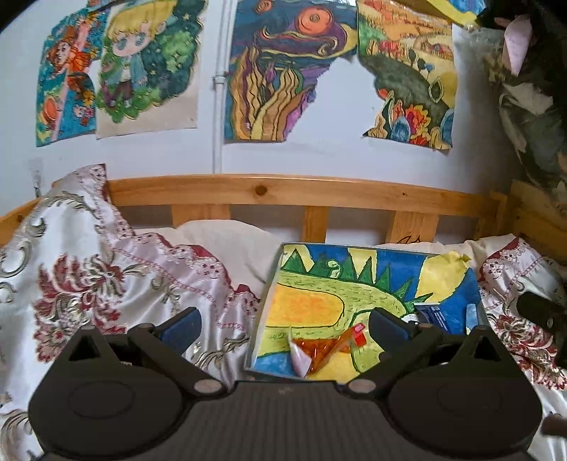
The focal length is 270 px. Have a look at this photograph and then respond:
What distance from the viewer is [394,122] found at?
1.636 ft

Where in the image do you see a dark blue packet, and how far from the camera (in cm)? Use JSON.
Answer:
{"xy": [437, 315], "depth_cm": 35.8}

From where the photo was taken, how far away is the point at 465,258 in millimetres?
406

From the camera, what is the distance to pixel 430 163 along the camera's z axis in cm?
53.7

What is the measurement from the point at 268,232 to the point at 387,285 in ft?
0.796

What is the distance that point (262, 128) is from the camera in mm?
493

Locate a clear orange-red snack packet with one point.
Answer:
(320,351)

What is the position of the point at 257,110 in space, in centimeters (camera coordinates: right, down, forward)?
(-5.6, -27.4, 47.6)

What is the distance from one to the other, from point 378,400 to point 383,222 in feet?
1.742

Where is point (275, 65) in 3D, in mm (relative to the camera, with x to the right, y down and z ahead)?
(-21, -363, 438)

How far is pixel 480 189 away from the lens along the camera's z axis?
56.2cm

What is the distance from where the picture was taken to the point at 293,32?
406 millimetres

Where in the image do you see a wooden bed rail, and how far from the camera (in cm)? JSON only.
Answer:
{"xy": [284, 195], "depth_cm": 48.5}

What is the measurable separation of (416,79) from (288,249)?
481 millimetres

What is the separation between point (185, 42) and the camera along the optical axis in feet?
1.297

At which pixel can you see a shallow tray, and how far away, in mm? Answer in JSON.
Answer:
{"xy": [266, 305], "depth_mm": 397}

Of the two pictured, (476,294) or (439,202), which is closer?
(476,294)

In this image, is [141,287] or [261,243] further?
[261,243]

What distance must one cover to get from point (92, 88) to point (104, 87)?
0.037m

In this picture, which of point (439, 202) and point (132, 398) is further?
point (439, 202)

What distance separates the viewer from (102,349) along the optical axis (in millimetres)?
65
